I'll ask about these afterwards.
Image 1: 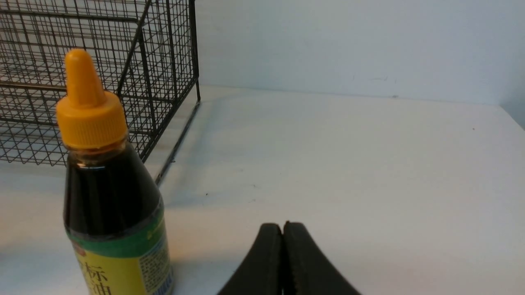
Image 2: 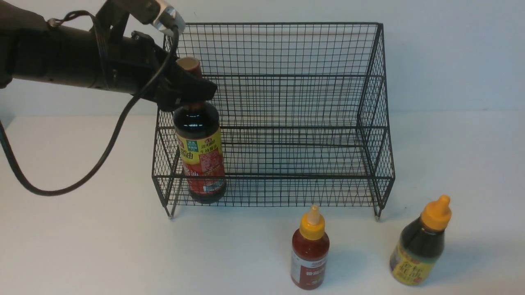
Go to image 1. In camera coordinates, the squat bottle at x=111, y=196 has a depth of 7.9 inches.
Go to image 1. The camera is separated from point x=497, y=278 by 11.8 inches.
